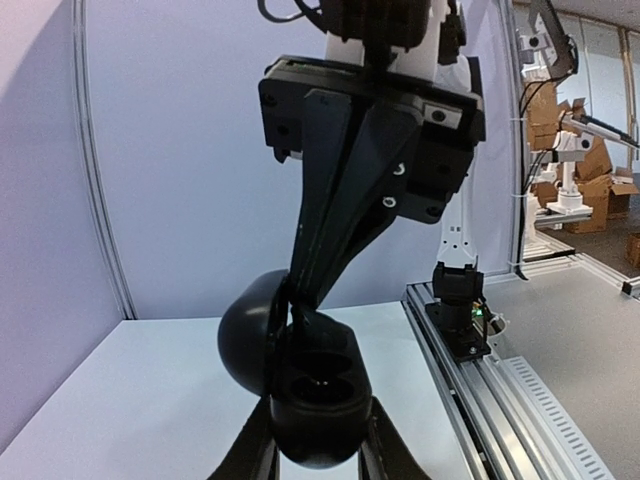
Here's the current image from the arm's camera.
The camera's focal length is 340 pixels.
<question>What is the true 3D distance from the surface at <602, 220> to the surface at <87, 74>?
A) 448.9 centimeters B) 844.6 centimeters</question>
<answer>A</answer>
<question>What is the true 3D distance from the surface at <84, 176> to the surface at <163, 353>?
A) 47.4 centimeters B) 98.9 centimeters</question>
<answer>A</answer>
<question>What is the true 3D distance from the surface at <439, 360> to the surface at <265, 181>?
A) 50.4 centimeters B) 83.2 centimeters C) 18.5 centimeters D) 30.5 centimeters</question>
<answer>A</answer>
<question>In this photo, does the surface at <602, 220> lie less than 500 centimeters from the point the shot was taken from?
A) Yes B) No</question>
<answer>A</answer>
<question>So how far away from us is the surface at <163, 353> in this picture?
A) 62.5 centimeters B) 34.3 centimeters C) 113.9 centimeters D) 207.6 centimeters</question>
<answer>A</answer>
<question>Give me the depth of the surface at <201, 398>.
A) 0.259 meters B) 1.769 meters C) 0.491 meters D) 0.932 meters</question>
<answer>C</answer>
